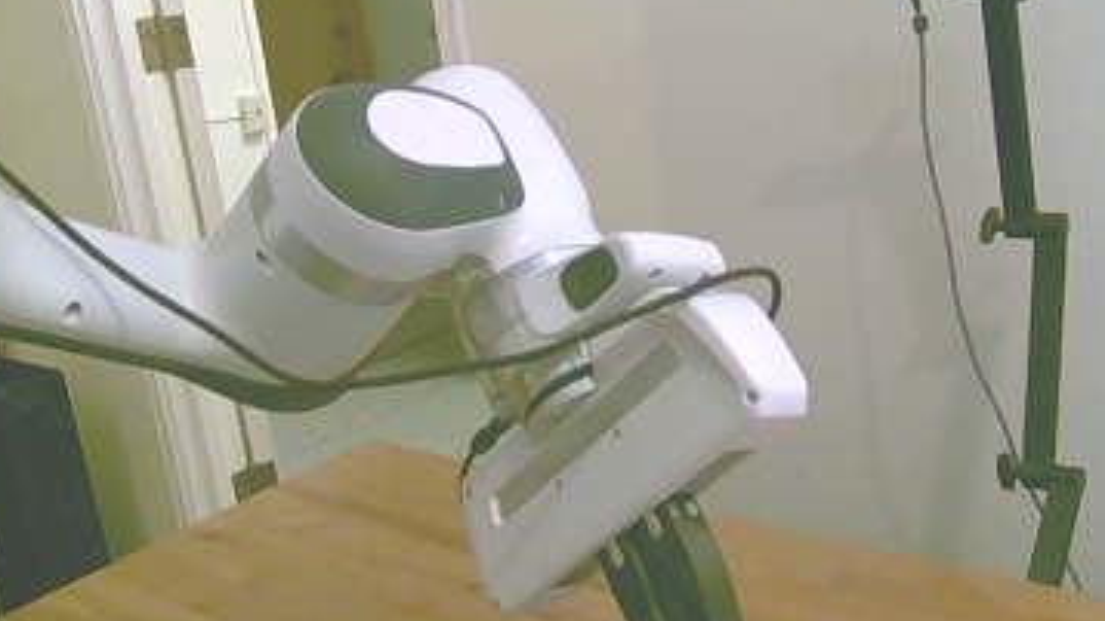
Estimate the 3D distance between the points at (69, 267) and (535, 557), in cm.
24.8
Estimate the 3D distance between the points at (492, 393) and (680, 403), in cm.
10.1
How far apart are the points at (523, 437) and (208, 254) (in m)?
0.174
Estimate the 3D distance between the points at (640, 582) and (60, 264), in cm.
28.9
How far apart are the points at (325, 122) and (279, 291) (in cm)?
8.1
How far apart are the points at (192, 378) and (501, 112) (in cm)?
19.8
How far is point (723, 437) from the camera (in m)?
0.494
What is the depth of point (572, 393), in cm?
54.8
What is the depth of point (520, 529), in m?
0.577
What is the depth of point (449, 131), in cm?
54.0
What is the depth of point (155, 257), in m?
0.571
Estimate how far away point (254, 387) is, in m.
0.582
